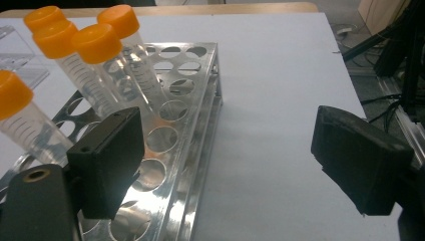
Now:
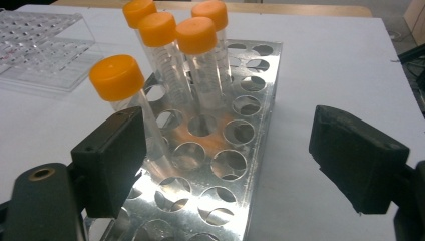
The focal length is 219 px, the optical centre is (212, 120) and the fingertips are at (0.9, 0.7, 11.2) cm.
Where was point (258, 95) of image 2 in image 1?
[185, 99]
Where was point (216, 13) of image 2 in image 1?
[119, 19]
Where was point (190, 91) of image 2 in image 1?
[117, 101]
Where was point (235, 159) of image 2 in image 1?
[160, 167]
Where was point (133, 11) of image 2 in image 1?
[35, 21]
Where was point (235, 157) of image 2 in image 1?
[159, 165]
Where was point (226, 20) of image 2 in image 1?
[136, 25]
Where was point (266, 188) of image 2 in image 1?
[212, 191]
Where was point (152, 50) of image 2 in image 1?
[60, 62]
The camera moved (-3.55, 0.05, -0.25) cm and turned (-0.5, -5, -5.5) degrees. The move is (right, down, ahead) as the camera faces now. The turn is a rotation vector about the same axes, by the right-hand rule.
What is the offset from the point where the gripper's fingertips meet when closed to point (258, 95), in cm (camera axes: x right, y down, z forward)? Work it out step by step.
In image 1: (185, 99)
Lens distortion: small
With the camera's turn undone = (185, 99) rotated by (0.5, 5, 5.5) degrees = (206, 96)
Disparity in x = 206 - 258 = -52 px
Pixels from centre = 206 - 212 = -6 px
Depth = (focal length · move right - pixels from centre · move ahead) / disparity = (219 · (-3.55) - (-6) · (-0.25)) / (-52) = (-777.45 - 1.5) / (-52) = -778.95 / (-52) = 15.0 cm
Right of the camera = (x - centre x) · depth / focal length = (258 - 212) · 15.0 / 219 = 3.2 cm
Down from the camera = (y - centre y) · depth / focal length = (95 - 120) · 15.0 / 219 = -1.7 cm
From the fingertips = (right, down, depth) - fingertips = (3.2, -1.7, 15.0) - (0.9, 0.7, 11.2) = (2.3, -2.4, 3.8) cm
Would the fingertips close on that exact spot? no
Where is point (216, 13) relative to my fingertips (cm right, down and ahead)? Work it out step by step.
In image 1: (119, 19)
Lens distortion: small
With the camera's turn undone = (119, 19) rotated by (0.5, 5, 5.5) degrees = (150, 12)
Disparity in x = 150 - 216 = -66 px
Pixels from centre = 150 - 212 = -62 px
Depth = (focal length · move right - pixels from centre · move ahead) / disparity = (219 · (-3.55) - (-62) · (-0.25)) / (-66) = (-777.45 - 15.5) / (-66) = -792.95 / (-66) = 12.0 cm
Right of the camera = (x - centre x) · depth / focal length = (216 - 212) · 12.0 / 219 = 0.2 cm
Down from the camera = (y - centre y) · depth / focal length = (13 - 120) · 12.0 / 219 = -5.9 cm
From the fingertips = (right, down, depth) - fingertips = (0.2, -5.9, 12.0) - (0.9, 0.7, 11.2) = (-0.7, -6.6, 0.8) cm
Would the fingertips close on that exact spot? no
